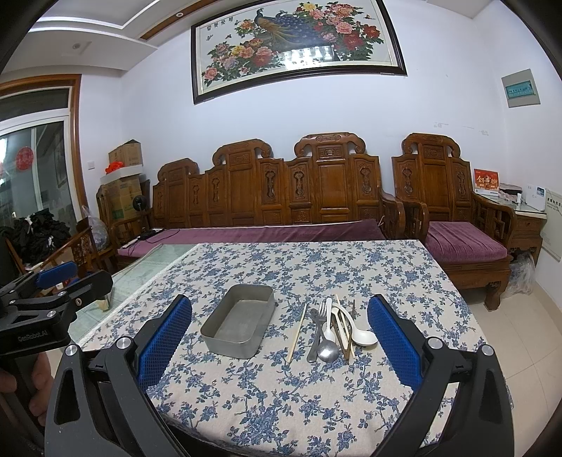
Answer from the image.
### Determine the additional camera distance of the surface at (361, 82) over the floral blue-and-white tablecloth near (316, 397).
935 mm

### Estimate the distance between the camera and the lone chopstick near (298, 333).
453 mm

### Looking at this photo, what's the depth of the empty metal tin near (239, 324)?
499 mm

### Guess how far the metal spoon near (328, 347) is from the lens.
401 mm

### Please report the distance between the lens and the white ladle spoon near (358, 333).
405 mm

